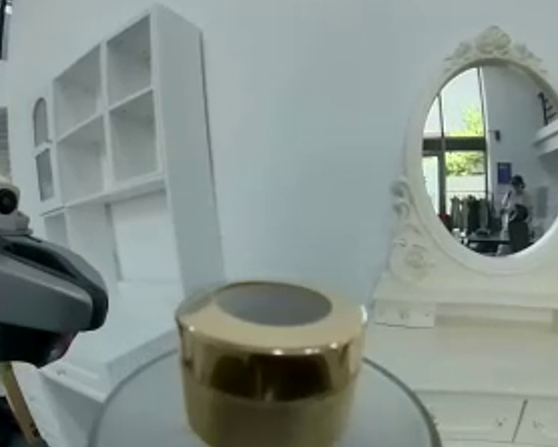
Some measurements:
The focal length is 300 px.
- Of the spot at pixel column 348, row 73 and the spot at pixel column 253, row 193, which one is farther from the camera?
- the spot at pixel column 253, row 193
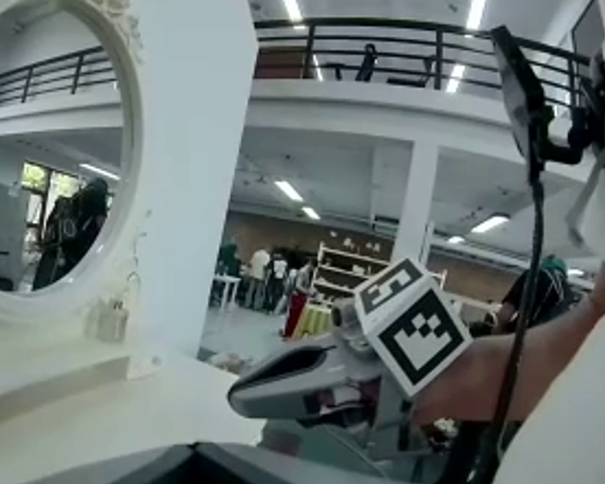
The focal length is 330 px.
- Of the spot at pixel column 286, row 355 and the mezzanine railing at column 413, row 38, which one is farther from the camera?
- the mezzanine railing at column 413, row 38
